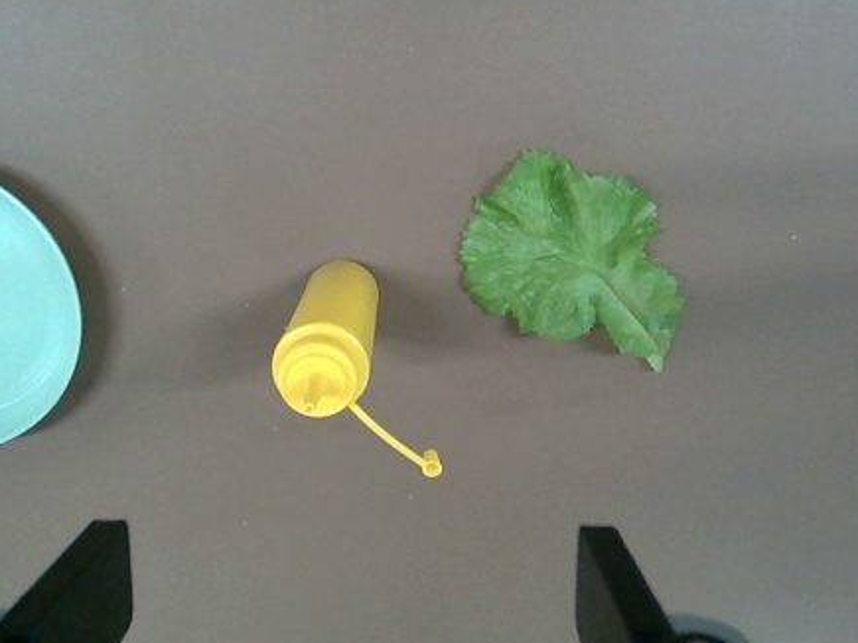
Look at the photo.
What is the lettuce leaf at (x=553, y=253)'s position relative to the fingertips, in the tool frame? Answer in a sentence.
Shift 10.5 cm to the right, 2.9 cm up and 33.1 cm forward.
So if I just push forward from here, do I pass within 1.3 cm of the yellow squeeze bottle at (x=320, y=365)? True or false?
False.
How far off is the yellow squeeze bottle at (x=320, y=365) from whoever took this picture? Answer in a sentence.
It's roughly 35.6 cm from the lens.
